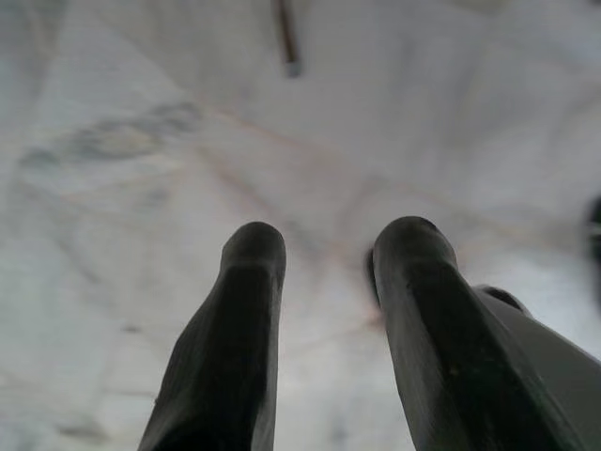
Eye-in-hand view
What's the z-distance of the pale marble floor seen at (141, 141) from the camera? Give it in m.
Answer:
0.667m
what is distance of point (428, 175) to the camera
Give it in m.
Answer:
0.588m
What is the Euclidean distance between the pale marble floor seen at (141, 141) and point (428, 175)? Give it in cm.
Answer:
48.6cm
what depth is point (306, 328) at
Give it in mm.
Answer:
618mm
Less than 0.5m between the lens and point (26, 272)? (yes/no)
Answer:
no
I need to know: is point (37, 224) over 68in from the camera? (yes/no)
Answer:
no
